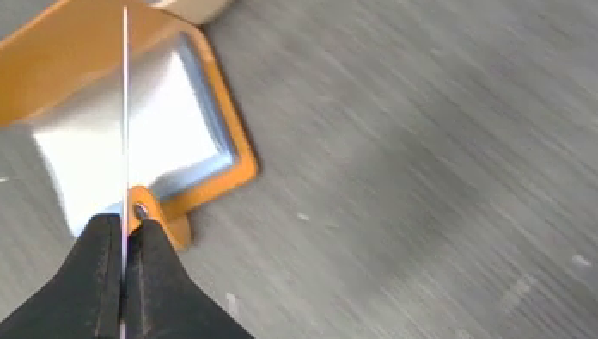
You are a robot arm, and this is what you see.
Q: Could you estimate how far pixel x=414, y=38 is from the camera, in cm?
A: 31.7 cm.
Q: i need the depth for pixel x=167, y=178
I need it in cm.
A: 34.3 cm.
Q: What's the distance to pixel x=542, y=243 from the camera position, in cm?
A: 29.5 cm.
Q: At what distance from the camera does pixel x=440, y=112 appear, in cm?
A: 31.1 cm.
